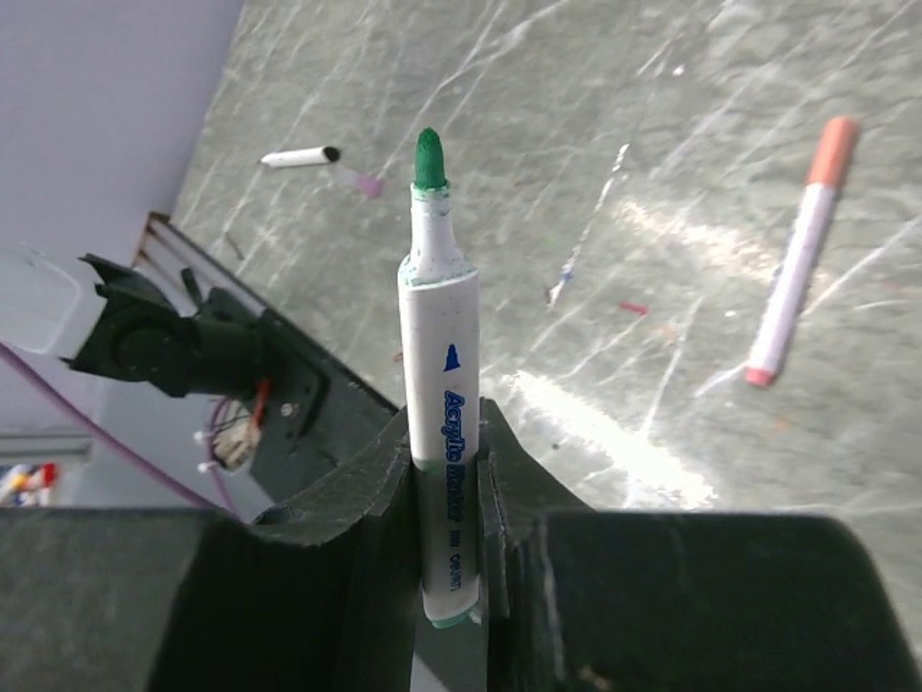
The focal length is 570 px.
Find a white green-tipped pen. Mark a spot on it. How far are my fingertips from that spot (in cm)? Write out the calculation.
Where the fingertips would meet: pixel (451, 413), depth: about 14.9 cm
White green-tipped pen: pixel (440, 361), depth: about 9.4 cm
Forward = object depth - fingertip depth = 9.4 - 14.9 = -5.5 cm
Right of the fingertips: about 0.0 cm
Down from the fingertips: about -1.5 cm
Distance = sqrt(forward^2 + right^2 + down^2) = sqrt((-5.5)^2 + 0.0^2 + (-1.5)^2) = 5.7 cm
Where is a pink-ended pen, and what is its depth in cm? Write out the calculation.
Location: (797, 258)
Edge pixels: (758, 385), (847, 117)
Apparent size = sqrt((847 - 758)^2 + (385 - 117)^2) = 282 px
Real size: about 12.4 cm
Depth = focal length * real size / apparent size = 570 * 12.4 / 282 = 25.1 cm
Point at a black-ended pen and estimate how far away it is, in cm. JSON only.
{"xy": [298, 156], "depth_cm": 49.0}
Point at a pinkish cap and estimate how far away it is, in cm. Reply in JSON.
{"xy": [833, 150], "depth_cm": 24.6}
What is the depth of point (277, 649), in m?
0.046
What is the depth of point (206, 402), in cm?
54.0
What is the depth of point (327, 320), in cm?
45.2
